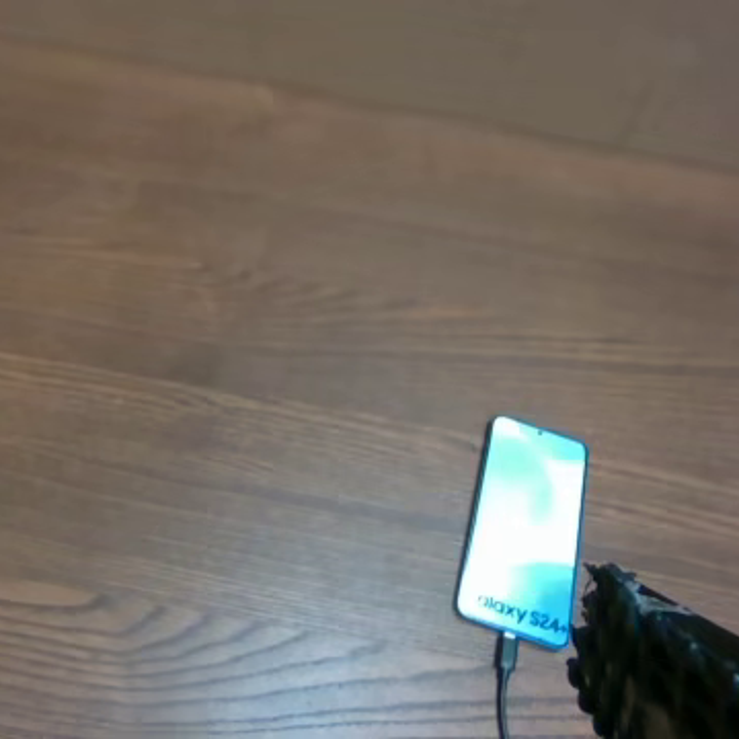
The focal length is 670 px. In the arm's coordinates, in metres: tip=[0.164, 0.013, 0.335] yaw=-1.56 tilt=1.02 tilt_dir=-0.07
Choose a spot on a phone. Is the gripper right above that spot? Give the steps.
Phone: pixel (526, 524)
Where the gripper would land: below the picture
Offset right in the picture ≈ 0.223 m
Offset up in the picture ≈ 0.138 m
Picture right, in the arm's axes = (cos(yaw), sin(yaw)) = (cos(-1.56), sin(-1.56)) = (0.011, -1.000)
Picture up, in the arm's axes = (-sin(yaw), cos(yaw)) = (1.000, 0.011)
Move = offset right * picture right + offset up * picture up = 0.223 * (0.011, -1.000) + 0.138 * (1.000, 0.011) = (0.140, -0.221) m
Goal = tip + move = (0.164, 0.013) + (0.140, -0.221) = (0.304, -0.208) m
Distance to move = sqrt(0.140^2 + (-0.221)^2) = 0.262 m
Lined up (within 0.02 m)? 0.262 >= 0.02, so no
